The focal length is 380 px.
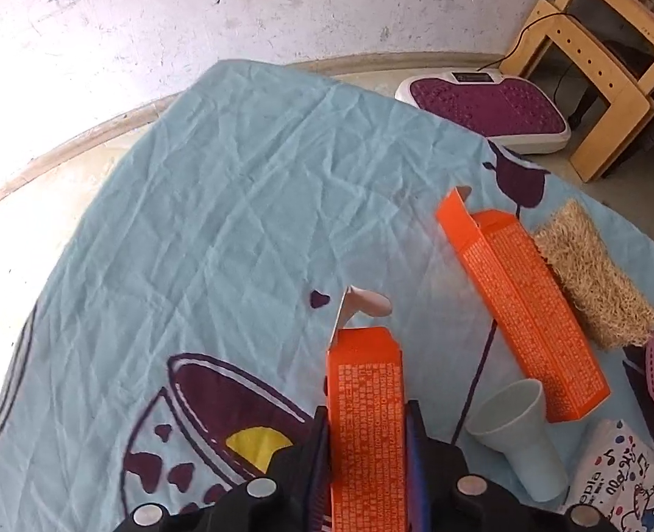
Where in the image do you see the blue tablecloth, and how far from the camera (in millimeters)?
(218, 226), 166 millimeters

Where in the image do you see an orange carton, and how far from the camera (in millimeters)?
(369, 476), 97 millimeters

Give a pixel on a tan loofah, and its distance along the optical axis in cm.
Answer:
(590,280), 12.7 cm

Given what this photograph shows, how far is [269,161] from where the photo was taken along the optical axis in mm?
181

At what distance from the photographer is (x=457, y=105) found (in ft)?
3.625

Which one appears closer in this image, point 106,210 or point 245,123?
point 106,210

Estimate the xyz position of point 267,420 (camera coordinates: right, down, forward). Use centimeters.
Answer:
(-2.3, 5.7, 13.2)

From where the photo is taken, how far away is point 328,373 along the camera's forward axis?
0.111 m

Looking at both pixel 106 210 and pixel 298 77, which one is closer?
pixel 106 210

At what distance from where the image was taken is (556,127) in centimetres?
112.1

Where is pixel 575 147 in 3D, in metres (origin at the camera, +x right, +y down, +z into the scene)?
(0.996, -0.537, 1.256)

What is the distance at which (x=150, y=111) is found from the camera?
44.67 inches

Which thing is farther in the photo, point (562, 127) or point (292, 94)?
point (562, 127)

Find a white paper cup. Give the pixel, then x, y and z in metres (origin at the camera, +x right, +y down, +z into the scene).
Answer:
(517, 439), at (0.069, 0.061, 0.113)

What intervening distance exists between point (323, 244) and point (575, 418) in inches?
5.11

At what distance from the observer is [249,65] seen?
21.6 centimetres

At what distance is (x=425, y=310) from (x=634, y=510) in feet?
0.445

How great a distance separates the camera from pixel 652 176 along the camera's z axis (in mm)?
1291

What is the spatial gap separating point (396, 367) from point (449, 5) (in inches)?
57.44

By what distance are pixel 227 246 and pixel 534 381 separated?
0.457 ft

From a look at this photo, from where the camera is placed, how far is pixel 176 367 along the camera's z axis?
0.138 metres
